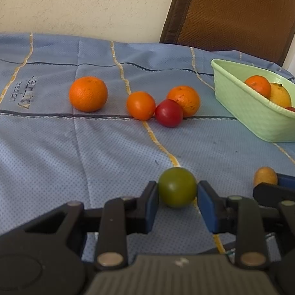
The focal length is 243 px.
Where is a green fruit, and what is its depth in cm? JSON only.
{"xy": [177, 191], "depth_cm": 14.5}
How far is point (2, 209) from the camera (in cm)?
11.3
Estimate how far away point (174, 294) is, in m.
0.047
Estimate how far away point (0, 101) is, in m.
0.198
